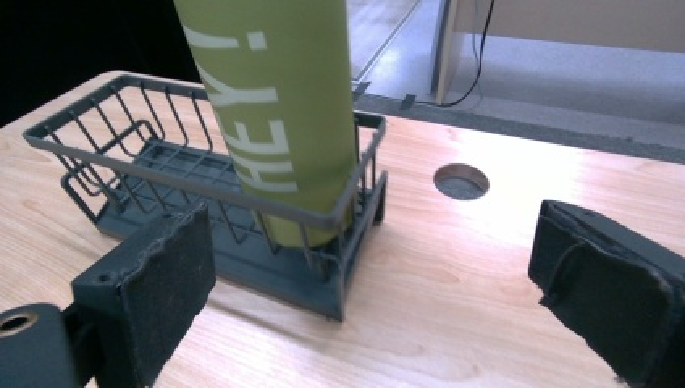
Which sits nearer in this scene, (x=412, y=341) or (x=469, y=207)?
(x=412, y=341)

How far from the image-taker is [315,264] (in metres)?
0.24

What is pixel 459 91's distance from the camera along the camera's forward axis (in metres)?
1.75

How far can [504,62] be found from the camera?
1.91 meters

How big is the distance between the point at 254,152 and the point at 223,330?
5.42 inches

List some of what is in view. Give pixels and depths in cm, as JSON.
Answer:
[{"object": "green bottle", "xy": [278, 104], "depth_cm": 14.8}]

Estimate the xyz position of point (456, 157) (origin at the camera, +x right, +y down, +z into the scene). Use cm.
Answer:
(11.3, -3.5, 34.6)

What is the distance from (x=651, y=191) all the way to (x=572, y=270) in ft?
1.02

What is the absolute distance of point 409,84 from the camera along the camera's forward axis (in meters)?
1.82

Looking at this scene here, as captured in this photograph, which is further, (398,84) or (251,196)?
(398,84)

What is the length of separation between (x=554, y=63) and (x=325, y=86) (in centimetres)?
215.4

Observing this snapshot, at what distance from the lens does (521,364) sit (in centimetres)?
20.9

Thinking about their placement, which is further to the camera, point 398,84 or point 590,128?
point 398,84

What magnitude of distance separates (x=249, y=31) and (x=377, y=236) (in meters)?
0.19

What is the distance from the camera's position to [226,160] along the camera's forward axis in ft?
0.97

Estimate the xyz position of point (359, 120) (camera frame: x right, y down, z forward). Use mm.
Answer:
(12, -48, 231)

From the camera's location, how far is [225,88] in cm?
14.6

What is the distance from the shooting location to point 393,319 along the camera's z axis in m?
0.23
